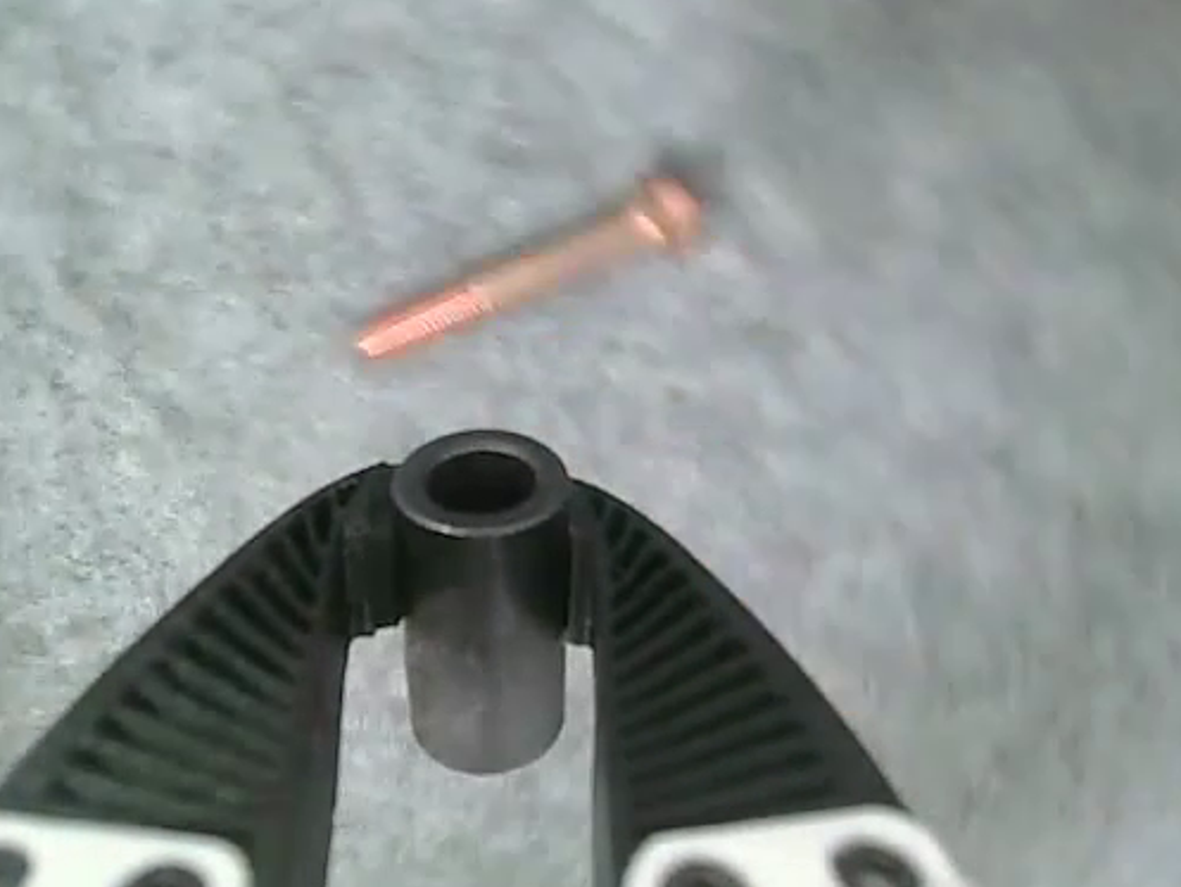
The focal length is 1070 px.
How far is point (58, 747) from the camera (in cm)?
8.3
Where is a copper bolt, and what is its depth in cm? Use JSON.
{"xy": [659, 217], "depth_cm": 20.7}
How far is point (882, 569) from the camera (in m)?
0.24
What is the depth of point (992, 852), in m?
0.27
